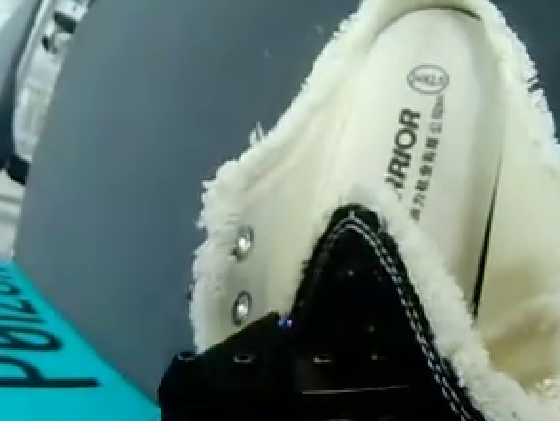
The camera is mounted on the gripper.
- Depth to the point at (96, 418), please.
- 8.3 in
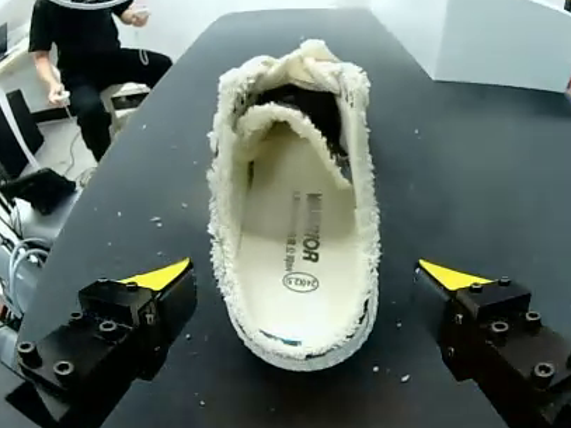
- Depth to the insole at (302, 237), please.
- 6.3 in
